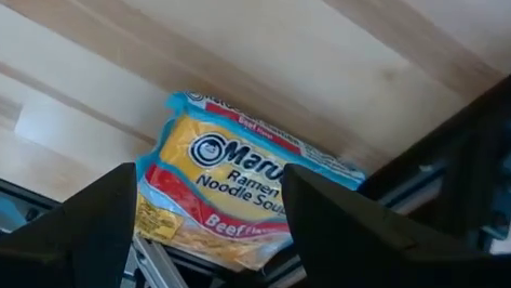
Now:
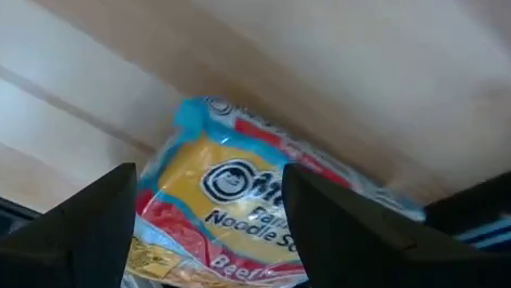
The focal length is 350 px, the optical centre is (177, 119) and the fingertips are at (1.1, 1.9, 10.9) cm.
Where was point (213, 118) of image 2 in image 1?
[191, 103]
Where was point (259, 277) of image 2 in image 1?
[245, 234]
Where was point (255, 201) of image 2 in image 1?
[230, 165]
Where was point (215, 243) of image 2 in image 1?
[206, 203]
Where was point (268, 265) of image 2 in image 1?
[250, 223]
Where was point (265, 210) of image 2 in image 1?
[239, 173]
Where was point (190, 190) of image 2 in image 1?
[182, 158]
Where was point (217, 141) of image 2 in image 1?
[196, 119]
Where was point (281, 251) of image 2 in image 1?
[258, 209]
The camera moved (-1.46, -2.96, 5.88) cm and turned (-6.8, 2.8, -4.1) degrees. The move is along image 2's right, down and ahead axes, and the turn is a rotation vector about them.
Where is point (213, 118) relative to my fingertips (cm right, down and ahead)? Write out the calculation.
In image 1: (191, 103)
Lens distortion: small
With the camera's turn undone = (191, 103) rotated by (6.8, -2.8, 4.1) degrees = (177, 61)
Disparity in y = 61 - 118 = -57 px
Pixels from centre = 61 - 119 = -58 px
Depth = (focal length * move down - pixels from centre * move ahead) / disparity = (350 * (-2.96) - (-58) * 5.88) / (-57) = (-1036 - (-341.04)) / (-57) = -694.96 / (-57) = 12.2 cm
Right of the camera = (x - centre x) * depth / focal length = (213 - 177) * 12.2 / 350 = 1.3 cm
Down from the camera = (y - centre y) * depth / focal length = (118 - 119) * 12.2 / 350 = 0.0 cm
From the fingertips = (right, down, depth) - fingertips = (1.3, 0.0, 12.2) - (1.1, 1.9, 10.9) = (0.2, -1.9, 1.3) cm
Is that point where the fingertips would close? no
